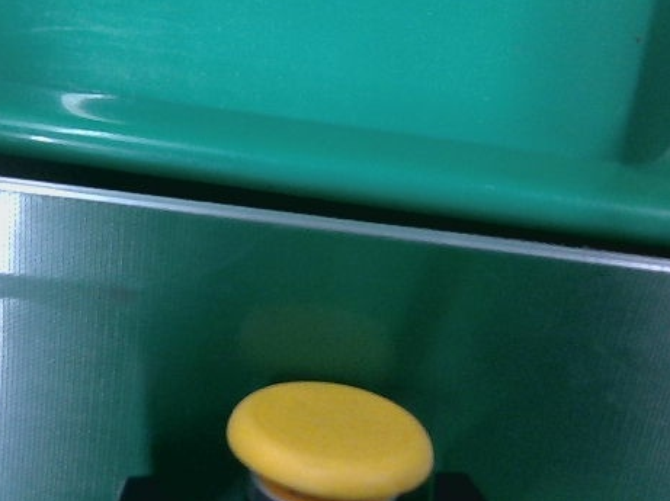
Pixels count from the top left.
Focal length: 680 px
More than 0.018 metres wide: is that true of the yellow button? Yes.
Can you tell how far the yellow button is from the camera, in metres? 0.128
